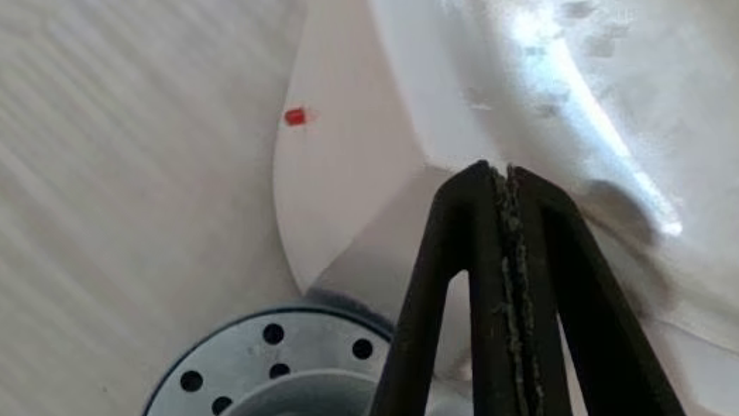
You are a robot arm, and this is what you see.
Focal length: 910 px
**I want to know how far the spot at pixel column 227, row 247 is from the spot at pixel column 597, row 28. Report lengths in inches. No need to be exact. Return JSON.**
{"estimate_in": 10}

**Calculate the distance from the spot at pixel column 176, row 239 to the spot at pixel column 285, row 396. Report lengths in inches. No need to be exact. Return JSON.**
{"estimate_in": 4}

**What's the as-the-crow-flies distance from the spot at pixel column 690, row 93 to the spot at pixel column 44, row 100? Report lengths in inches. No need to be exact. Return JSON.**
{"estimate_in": 12}

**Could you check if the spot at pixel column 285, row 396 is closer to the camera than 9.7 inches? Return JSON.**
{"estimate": false}

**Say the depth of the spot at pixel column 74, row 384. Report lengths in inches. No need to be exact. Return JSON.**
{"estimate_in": 15}

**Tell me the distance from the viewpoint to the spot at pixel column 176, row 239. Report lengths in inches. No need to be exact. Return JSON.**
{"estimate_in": 16}

